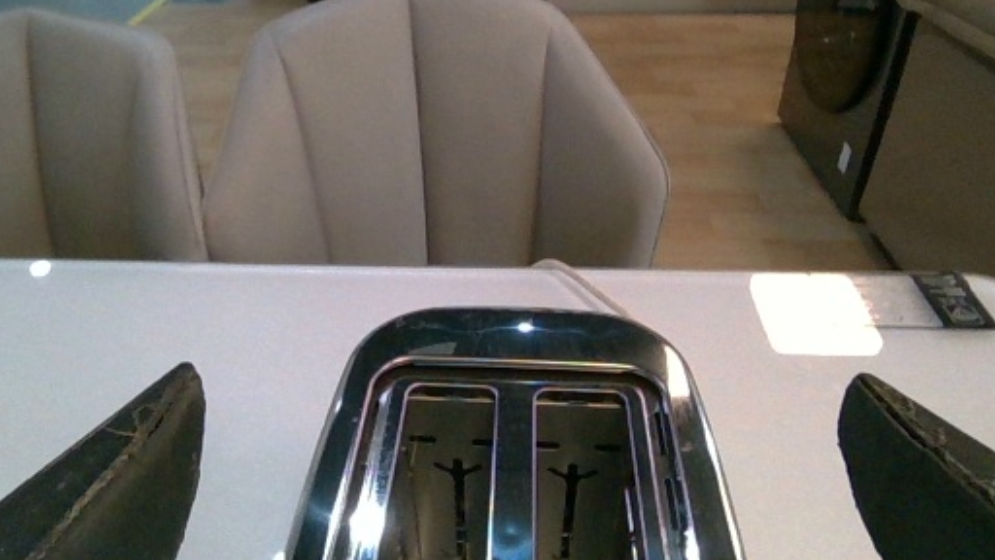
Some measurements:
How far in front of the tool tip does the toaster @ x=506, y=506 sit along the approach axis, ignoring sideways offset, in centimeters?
about 10.8 centimeters

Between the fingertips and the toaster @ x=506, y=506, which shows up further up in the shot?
the fingertips

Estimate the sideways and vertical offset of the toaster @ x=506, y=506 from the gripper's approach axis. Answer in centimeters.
0.9 centimeters right; 15.0 centimeters down

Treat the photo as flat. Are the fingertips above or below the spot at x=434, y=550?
above

